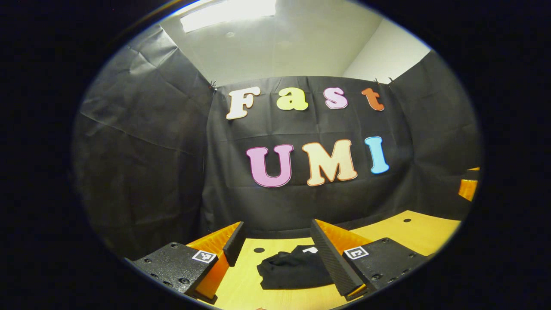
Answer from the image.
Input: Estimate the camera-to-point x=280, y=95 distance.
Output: approximately 91.6 centimetres
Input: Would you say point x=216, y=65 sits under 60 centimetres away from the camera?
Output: no
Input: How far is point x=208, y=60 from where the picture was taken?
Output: approximately 133.1 centimetres
